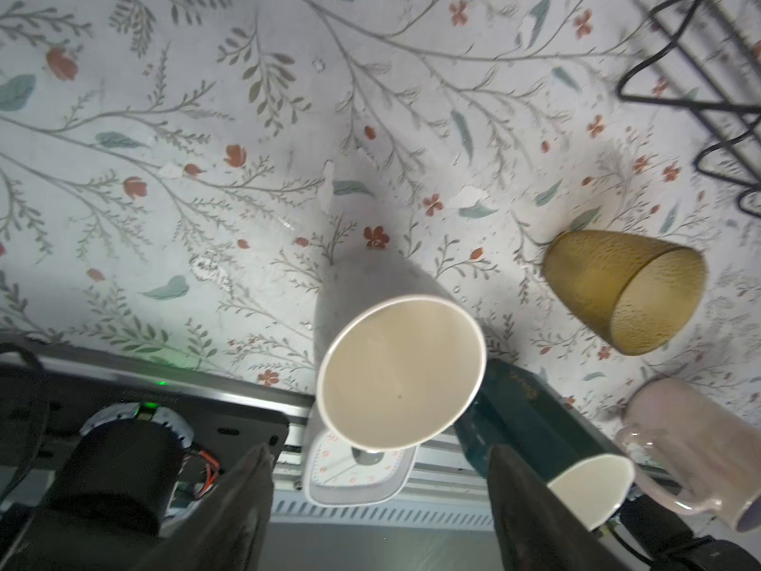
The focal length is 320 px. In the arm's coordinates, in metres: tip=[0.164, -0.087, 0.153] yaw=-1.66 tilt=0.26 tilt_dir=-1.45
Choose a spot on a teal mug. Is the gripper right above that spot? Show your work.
Teal mug: pixel (520, 415)
Where the gripper would land: (337, 273)
Offset right in the image ~ 0.116 m
Offset up in the image ~ -0.087 m
Image right, in the arm's axes = (cos(yaw), sin(yaw)) = (cos(-1.66), sin(-1.66)) = (-0.089, -0.996)
Image up, in the arm's axes = (-sin(yaw), cos(yaw)) = (0.996, -0.089)
Move = offset right * image right + offset up * image up = 0.116 * (-0.089, -0.996) + (-0.087) * (0.996, -0.089) = (-0.097, -0.108) m
New position = tip + move = (0.164, -0.087) + (-0.097, -0.108) = (0.067, -0.195) m
Length of the move = sqrt((-0.097)**2 + (-0.108)**2) = 0.145 m
Lined up (within 0.02 m)? 0.145 >= 0.02, so no
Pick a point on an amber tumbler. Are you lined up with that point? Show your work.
Amber tumbler: pixel (627, 282)
Where the gripper would land: (337, 273)
Offset right in the image ~ 0.165 m
Offset up in the image ~ 0.008 m (as if seen from straight overhead; perspective puts the point's pixel below the landing spot)
Image right, in the arm's axes = (cos(yaw), sin(yaw)) = (cos(-1.66), sin(-1.66)) = (-0.089, -0.996)
Image up, in the arm's axes = (-sin(yaw), cos(yaw)) = (0.996, -0.089)
Move = offset right * image right + offset up * image up = 0.165 * (-0.089, -0.996) + 0.008 * (0.996, -0.089) = (-0.007, -0.165) m
New position = tip + move = (0.164, -0.087) + (-0.007, -0.165) = (0.157, -0.252) m
Length of the move = sqrt((-0.007)**2 + (-0.165)**2) = 0.165 m
Lined up (within 0.02 m)? 0.165 >= 0.02, so no
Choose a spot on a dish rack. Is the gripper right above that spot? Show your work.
Dish rack: pixel (748, 113)
Where the gripper would land: (337, 273)
Offset right in the image ~ 0.331 m
Offset up in the image ~ 0.096 m
Image right, in the arm's axes = (cos(yaw), sin(yaw)) = (cos(-1.66), sin(-1.66)) = (-0.089, -0.996)
Image up, in the arm's axes = (-sin(yaw), cos(yaw)) = (0.996, -0.089)
Move = offset right * image right + offset up * image up = 0.331 * (-0.089, -0.996) + 0.096 * (0.996, -0.089) = (0.066, -0.338) m
New position = tip + move = (0.164, -0.087) + (0.066, -0.338) = (0.230, -0.425) m
Length of the move = sqrt(0.066**2 + (-0.338)**2) = 0.344 m
Lined up (within 0.02 m)? 0.344 >= 0.02, so no
